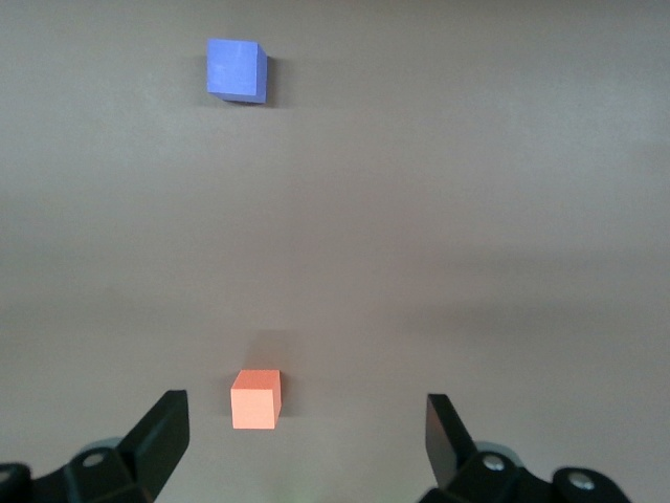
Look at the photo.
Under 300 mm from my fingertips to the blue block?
no
